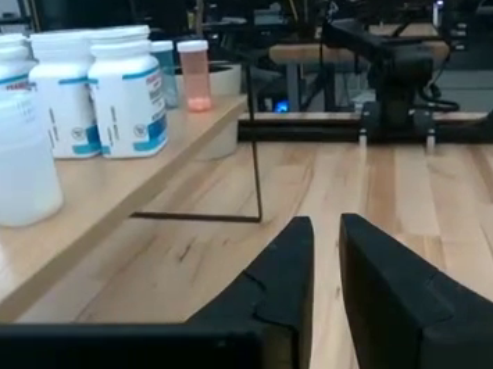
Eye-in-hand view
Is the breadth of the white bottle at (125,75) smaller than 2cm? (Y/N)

N

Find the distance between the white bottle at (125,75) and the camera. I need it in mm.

Roughly 279mm from the viewpoint.

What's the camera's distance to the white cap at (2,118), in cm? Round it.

The white cap at (2,118) sits about 20cm away.

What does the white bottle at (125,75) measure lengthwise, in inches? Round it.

3in, roughly.

